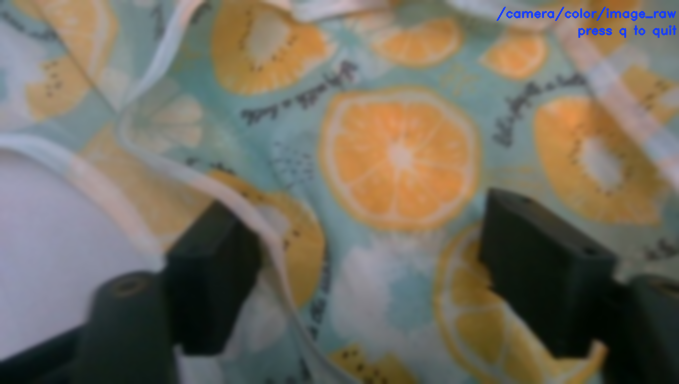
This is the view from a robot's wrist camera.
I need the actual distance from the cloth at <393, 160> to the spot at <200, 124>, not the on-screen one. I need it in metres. 0.065
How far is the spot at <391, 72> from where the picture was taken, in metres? 0.122
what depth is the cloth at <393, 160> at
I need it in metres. 0.111
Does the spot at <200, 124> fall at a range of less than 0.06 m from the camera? No.
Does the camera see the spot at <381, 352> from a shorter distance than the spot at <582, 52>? Yes.
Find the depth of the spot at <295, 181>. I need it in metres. 0.104
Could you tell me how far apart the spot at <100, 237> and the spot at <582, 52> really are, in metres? 0.176
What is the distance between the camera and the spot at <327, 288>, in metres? 0.101
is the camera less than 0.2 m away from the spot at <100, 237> Yes.
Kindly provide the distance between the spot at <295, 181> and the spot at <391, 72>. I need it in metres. 0.053
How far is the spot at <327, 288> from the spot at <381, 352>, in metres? 0.023
